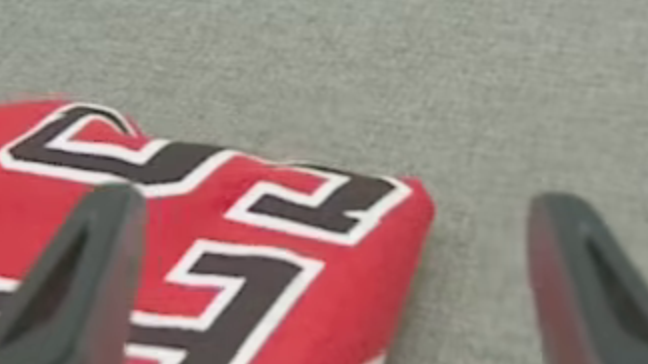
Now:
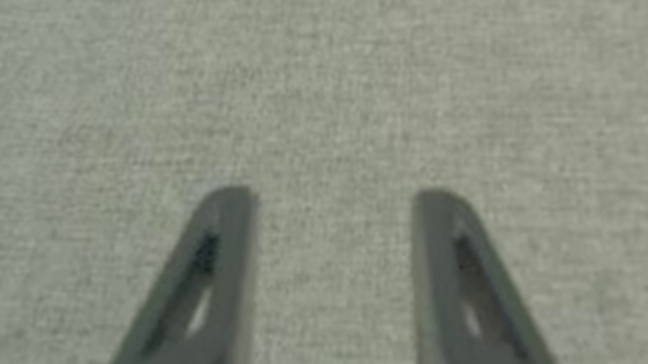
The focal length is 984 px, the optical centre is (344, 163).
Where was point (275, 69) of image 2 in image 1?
out of view
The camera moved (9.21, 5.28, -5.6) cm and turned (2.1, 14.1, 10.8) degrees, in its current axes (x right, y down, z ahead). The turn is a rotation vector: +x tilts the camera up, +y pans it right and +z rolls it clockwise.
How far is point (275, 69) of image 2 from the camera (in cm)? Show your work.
Match in image 1: out of view, so can't triangulate
Estimated depth ~ 21.4 cm
